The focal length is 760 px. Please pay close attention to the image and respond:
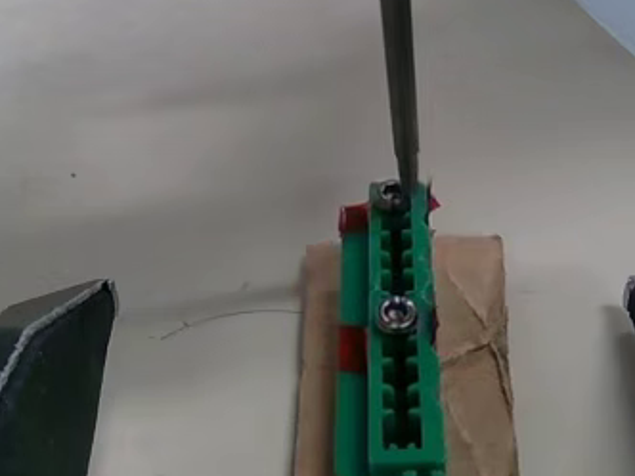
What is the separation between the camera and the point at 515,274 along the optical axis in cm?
11.1

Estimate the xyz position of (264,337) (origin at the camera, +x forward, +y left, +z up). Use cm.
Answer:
(10.8, 0.8, -1.4)

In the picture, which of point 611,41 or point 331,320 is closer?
point 331,320

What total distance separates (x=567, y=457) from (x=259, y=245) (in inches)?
2.19

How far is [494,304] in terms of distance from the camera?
105 mm

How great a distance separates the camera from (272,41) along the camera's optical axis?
0.533 feet

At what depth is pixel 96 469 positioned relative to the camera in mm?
96

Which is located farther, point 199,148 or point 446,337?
point 199,148

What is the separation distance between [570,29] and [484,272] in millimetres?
72

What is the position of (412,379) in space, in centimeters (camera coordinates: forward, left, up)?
(8.8, -1.1, -1.7)

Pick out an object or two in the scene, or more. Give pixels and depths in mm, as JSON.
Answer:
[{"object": "tan cardboard scrap", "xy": [469, 394], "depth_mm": 95}]

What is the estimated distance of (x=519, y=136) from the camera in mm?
132

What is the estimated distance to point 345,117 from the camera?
14.1 centimetres

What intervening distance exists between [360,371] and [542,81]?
78 millimetres

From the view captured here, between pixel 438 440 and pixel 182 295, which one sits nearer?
pixel 438 440

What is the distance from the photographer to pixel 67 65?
0.164 metres

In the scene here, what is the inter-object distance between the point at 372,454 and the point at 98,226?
0.221 feet

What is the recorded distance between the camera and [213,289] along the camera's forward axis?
0.115 m
